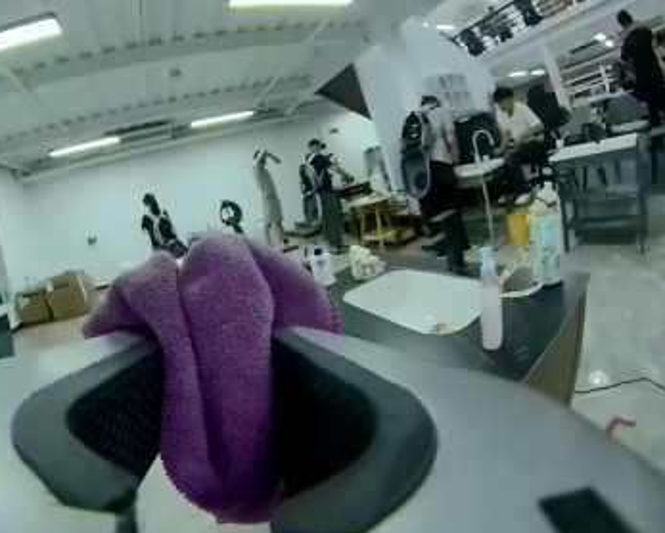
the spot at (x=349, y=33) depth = 3.06 m
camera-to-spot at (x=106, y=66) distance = 1.69 m
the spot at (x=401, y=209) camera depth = 3.91 m
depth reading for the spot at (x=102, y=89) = 2.24 m
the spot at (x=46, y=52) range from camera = 1.22 m
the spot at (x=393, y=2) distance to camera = 2.63 m
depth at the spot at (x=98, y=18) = 1.20 m
